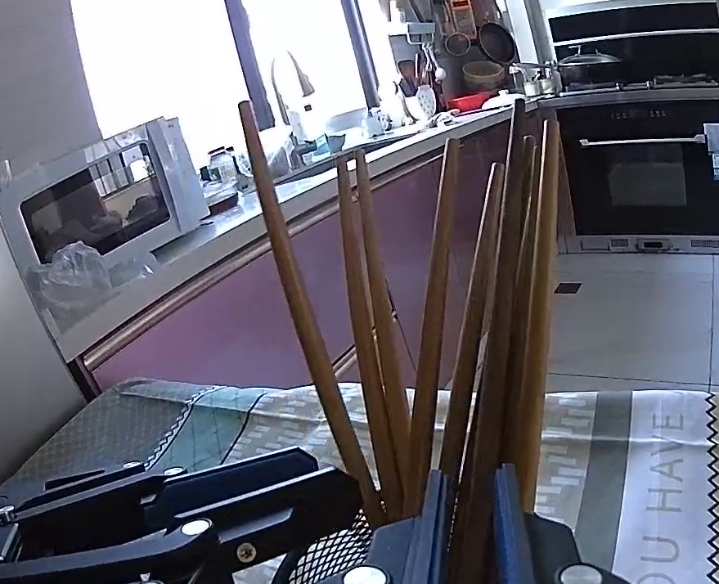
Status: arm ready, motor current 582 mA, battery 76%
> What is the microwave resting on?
The microwave is on the kitchen countertop.
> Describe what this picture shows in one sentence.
A robot gripper is close to a bunch of wooden chopsticks standing in a black mesh holder on a cloth-covered table in a kitchen.
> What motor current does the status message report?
The reported motor current is 582 mA.
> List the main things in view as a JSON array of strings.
["wooden chopsticks", "black mesh holder", "patterned tablecloth", "white microwave", "clear plastic bag", "countertop", "purple cabinets", "faucet", "window", "hanging pans", "oven", "stove", "pan with a lid", "robot gripper"]
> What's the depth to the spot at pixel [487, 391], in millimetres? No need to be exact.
137
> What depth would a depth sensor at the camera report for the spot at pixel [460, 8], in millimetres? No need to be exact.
2457
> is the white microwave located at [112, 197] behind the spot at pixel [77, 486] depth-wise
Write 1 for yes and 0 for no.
1
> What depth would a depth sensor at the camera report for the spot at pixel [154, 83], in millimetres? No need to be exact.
1455
